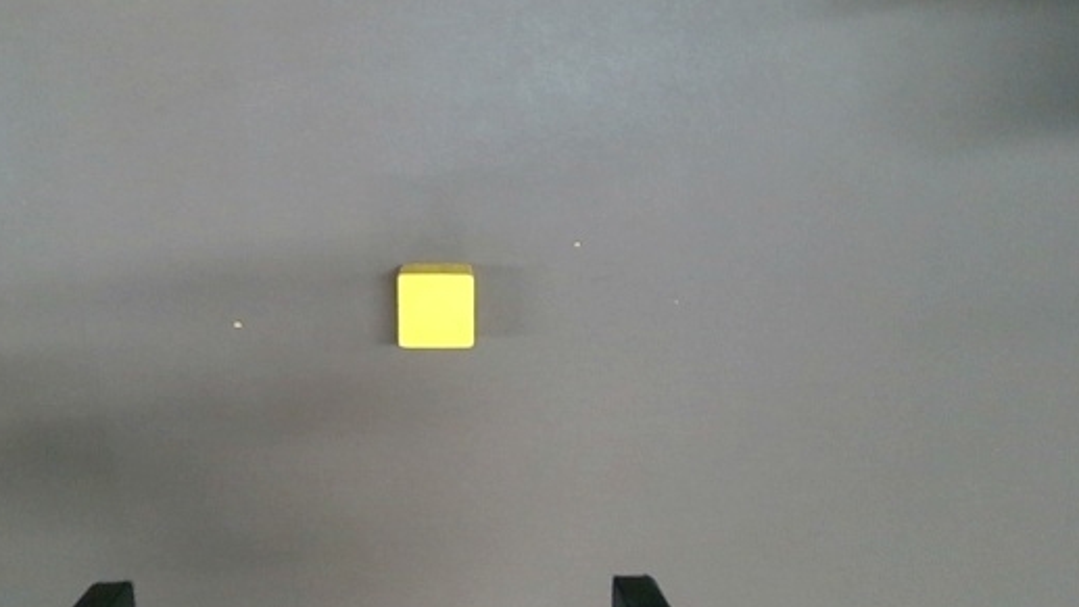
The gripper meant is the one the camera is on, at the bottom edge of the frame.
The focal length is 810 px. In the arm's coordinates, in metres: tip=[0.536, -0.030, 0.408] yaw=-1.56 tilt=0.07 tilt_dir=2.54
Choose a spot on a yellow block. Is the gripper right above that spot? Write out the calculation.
Yellow block: at (435, 295)
Where the gripper would land: (429, 293)
Error right in the image: about 0.004 m
Error up in the image: about -0.001 m
Image right, in the arm's axes = (cos(yaw), sin(yaw)) = (cos(-1.56), sin(-1.56)) = (0.011, -1.000)
Image up, in the arm's axes = (-sin(yaw), cos(yaw)) = (1.000, 0.011)
Move = error right * image right + error up * image up = 0.004 * (0.011, -1.000) + (-0.001) * (1.000, 0.011) = (-0.001, -0.004) m
New position = tip + move = (0.536, -0.030) + (-0.001, -0.004) = (0.535, -0.034) m
Distance to move = sqrt((-0.001)^2 + (-0.004)^2) = 0.004 m
Lined up (within 0.02 m)? 0.004 < 0.02, so yes
